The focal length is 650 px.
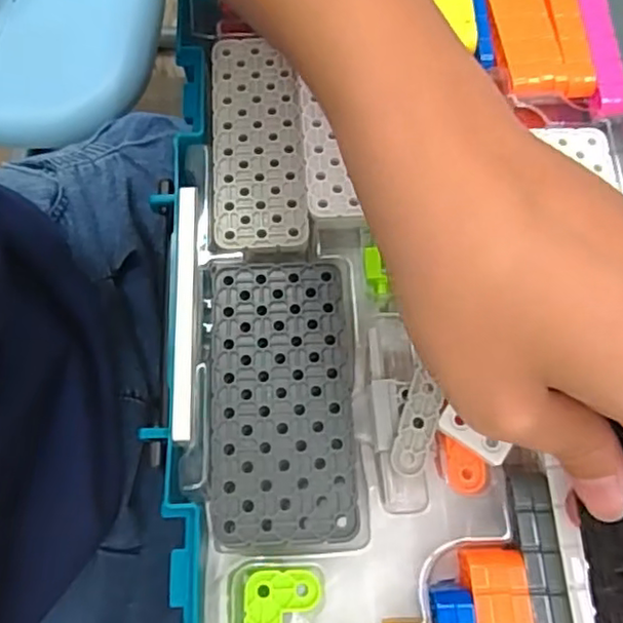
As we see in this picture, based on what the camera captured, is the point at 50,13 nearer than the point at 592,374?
No

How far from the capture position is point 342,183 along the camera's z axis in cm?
26.6

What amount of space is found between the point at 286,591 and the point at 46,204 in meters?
0.34

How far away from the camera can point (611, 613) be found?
201mm

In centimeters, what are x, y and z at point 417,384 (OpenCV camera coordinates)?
(3.8, 2.4, 23.7)

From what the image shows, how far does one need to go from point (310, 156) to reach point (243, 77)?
4.9cm

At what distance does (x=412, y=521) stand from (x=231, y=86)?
19.6 cm

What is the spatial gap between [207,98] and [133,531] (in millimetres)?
256

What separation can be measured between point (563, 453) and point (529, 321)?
5.4cm

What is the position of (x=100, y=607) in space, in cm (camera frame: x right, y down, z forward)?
(-11.9, 16.3, 38.1)

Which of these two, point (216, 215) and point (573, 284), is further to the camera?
point (216, 215)

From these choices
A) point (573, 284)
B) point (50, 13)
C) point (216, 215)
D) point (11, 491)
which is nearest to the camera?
point (573, 284)

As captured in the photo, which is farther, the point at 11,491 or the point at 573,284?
the point at 11,491

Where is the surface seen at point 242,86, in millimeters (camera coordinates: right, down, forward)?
(-30, -100, 278)

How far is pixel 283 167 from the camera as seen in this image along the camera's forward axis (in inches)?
10.58

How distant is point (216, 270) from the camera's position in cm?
25.6

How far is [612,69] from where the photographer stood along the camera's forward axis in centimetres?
27.8

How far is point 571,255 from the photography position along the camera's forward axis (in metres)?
0.15

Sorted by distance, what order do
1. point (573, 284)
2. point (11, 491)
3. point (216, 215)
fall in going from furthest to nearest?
point (11, 491) > point (216, 215) > point (573, 284)

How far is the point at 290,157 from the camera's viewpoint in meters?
0.27

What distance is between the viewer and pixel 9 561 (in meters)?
0.32

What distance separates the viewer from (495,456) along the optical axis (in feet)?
0.75

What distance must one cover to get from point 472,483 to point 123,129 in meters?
0.41
